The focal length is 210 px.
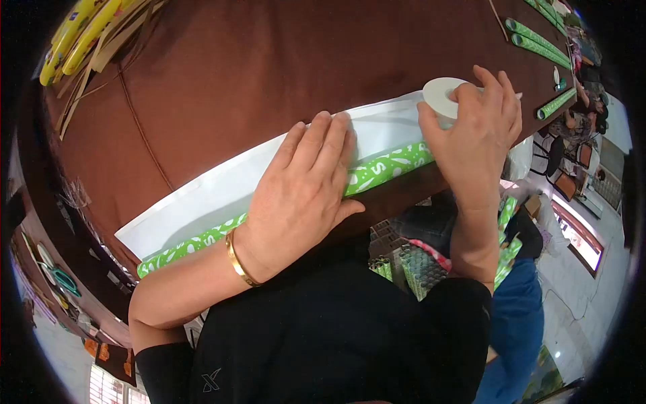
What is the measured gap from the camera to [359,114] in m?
0.206

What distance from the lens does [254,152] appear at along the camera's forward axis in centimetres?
19.9

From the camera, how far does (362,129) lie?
217 millimetres

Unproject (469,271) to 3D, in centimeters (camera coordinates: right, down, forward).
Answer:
(21.2, 10.2, 23.0)

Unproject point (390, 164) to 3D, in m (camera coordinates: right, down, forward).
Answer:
(0.075, -0.040, 0.218)

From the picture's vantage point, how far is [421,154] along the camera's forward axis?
219 mm

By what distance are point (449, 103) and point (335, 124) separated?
0.129 metres

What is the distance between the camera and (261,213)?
0.540 ft

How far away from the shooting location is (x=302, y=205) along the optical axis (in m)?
0.166

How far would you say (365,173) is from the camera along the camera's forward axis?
0.217 m

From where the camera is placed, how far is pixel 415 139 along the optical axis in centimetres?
23.1

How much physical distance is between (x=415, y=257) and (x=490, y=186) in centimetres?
78.5

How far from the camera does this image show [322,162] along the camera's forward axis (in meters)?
0.174

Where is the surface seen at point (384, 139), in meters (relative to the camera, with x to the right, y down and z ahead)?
(0.072, -0.072, 0.227)
